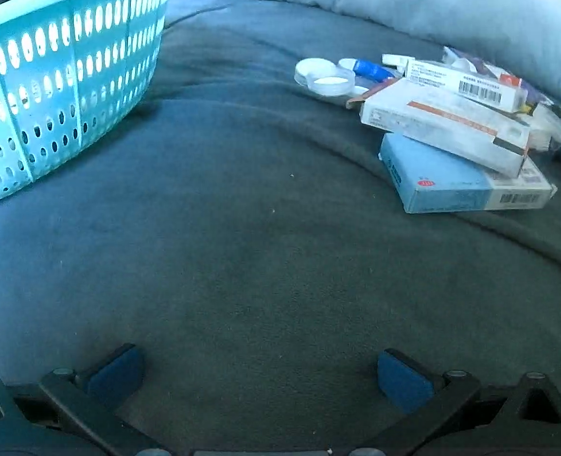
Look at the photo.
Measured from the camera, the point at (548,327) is 5.9 inches away.
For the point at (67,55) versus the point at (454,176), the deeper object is the point at (454,176).
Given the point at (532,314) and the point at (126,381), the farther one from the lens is the point at (532,314).
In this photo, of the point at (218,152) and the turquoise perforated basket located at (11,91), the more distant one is the point at (218,152).
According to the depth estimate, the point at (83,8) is 5.0 inches from the camera.
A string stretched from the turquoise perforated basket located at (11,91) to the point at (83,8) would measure 2.0 inches.
